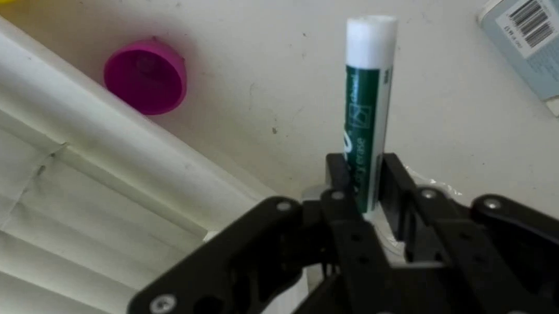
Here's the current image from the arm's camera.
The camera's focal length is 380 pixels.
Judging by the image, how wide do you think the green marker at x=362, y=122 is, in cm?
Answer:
Just about 1.6 centimeters.
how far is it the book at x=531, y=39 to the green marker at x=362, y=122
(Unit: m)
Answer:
I get 0.244 meters.
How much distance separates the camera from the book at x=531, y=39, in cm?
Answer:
The depth is 31.0 centimeters.
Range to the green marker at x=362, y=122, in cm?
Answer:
Looks like 14.7 centimeters.
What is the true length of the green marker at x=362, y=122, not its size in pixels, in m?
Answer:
0.081 meters or so.
